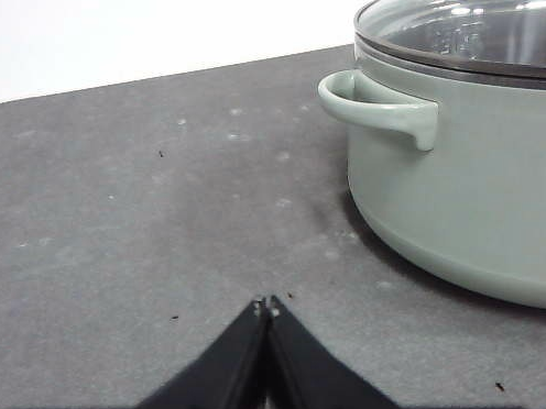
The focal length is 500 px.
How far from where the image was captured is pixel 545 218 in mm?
232

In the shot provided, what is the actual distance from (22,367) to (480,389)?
0.25 meters

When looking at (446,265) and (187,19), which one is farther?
(187,19)

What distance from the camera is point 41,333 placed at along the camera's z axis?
0.31 metres

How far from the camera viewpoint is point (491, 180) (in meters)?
0.24

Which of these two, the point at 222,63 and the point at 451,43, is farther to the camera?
the point at 222,63

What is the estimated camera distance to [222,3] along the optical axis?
740 mm

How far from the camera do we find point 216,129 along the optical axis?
1.856 feet

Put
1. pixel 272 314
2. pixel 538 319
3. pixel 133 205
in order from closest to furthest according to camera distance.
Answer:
pixel 272 314, pixel 538 319, pixel 133 205

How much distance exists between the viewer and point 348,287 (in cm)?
31.7

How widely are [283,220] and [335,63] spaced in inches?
15.79

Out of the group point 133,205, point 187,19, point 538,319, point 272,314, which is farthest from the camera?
point 187,19

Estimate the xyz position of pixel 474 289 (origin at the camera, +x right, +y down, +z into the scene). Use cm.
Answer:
(11.2, 4.7, 27.9)

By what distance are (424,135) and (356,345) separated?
0.12m

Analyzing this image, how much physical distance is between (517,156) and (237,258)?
196mm

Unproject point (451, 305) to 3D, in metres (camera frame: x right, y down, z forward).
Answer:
(0.105, 0.059, 0.294)

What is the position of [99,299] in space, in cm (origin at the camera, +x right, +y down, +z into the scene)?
(-11.5, 6.3, 33.0)

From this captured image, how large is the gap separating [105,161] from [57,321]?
245 millimetres

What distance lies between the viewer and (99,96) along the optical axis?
2.369 ft

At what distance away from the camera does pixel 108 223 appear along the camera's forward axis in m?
0.41

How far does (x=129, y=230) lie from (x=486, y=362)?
10.75 inches

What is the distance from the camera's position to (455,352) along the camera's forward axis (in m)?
0.27

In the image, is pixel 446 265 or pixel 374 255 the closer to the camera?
pixel 446 265
